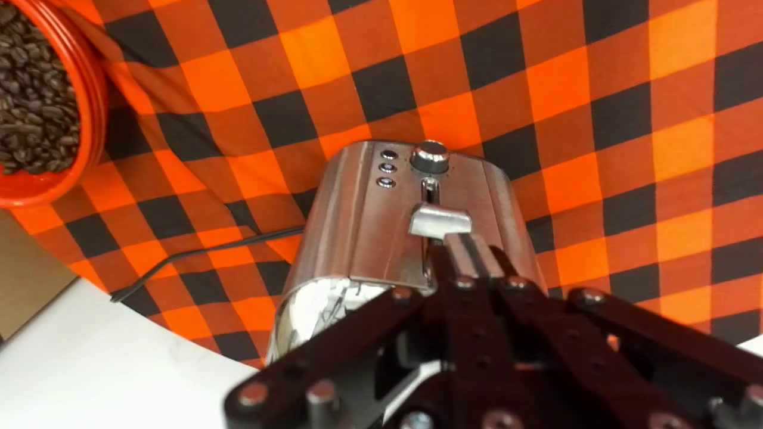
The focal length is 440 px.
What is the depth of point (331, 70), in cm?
32.0
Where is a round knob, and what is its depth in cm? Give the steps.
Location: (430, 157)
Endpoints: (413, 152), (448, 161)
Apparent span = √((448 - 413)² + (161 - 152)²) = 36 px
Real span ≈ 2.4 cm
Distance = focal length × real span / apparent span = 440 × 2.4 / 36 = 29.3 cm
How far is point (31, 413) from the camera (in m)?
0.681
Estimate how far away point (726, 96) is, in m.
0.307
